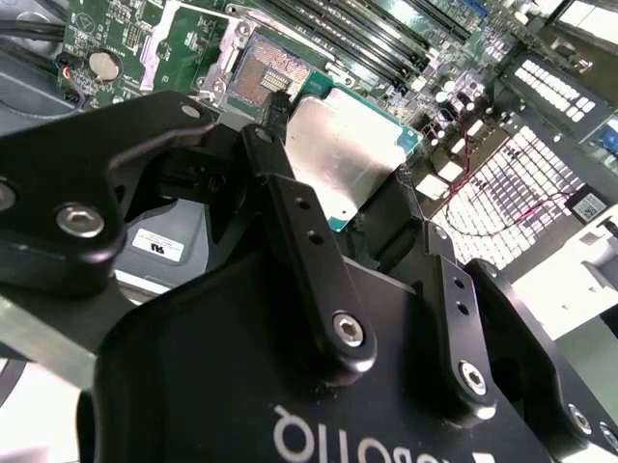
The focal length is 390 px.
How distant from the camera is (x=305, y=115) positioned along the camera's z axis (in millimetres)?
142

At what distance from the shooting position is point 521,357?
0.104m

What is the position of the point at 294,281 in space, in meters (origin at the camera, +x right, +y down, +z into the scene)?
(-0.002, 0.010, 0.074)

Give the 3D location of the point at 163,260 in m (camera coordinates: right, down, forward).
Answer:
(-0.091, 0.020, 0.243)

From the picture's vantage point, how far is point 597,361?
143.7cm

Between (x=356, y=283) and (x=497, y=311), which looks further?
(x=497, y=311)

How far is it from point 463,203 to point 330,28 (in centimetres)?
21.0

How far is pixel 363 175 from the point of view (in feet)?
0.513

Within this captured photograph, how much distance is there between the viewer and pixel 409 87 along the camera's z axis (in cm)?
27.9

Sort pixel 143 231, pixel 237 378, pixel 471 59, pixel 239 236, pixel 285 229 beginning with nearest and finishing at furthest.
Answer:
pixel 237 378, pixel 285 229, pixel 239 236, pixel 143 231, pixel 471 59

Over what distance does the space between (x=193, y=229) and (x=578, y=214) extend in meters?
0.235

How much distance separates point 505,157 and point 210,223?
0.313 m

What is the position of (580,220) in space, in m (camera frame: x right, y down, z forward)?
(0.145, -0.005, 0.200)

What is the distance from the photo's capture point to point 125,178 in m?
0.086

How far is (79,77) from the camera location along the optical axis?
285 millimetres

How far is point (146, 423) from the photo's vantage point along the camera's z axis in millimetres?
50

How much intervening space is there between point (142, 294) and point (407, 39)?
0.241 m

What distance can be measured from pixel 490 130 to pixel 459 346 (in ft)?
0.858

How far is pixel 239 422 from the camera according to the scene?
5.6 centimetres

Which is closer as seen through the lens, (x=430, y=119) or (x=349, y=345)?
(x=349, y=345)

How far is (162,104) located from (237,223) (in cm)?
3.8

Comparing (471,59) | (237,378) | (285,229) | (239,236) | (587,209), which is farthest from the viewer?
(471,59)
